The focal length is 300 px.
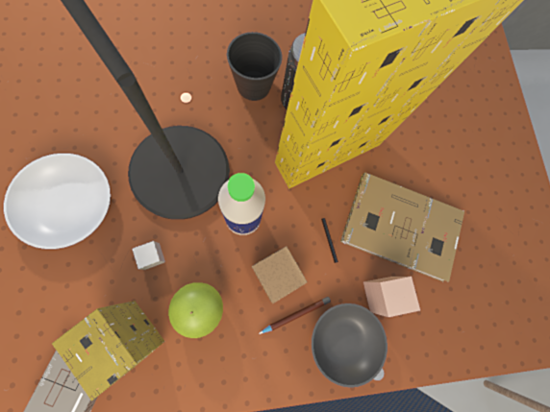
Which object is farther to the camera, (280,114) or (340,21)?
(280,114)

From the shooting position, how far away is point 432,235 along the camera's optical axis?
0.516 metres

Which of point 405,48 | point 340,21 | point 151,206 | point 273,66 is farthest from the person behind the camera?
point 273,66

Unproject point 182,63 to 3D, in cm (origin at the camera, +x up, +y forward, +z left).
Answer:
(26.5, 56.8, 17.2)

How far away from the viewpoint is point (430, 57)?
11.26 inches

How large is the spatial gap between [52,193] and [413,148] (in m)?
0.629

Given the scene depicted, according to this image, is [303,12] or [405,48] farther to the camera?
[303,12]

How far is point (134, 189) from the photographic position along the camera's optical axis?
0.488 meters

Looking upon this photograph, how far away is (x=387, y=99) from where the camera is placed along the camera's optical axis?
1.118ft

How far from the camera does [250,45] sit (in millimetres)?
522

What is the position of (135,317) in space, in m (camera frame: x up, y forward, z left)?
(-0.155, 0.423, 0.194)

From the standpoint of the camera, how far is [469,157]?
576mm

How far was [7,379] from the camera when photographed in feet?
1.406

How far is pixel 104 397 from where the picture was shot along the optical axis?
1.423 ft

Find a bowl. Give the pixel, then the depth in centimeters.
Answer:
(57, 201), 48.7 centimeters

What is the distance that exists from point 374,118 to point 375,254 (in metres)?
0.235

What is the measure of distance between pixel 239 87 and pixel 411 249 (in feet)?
1.323

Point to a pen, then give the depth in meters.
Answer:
(297, 314), 0.473 meters

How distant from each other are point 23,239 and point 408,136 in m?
0.656

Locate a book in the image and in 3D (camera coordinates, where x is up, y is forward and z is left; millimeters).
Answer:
(404, 227), at (-36, 515, -221)

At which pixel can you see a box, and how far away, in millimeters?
[108,346], 341 millimeters
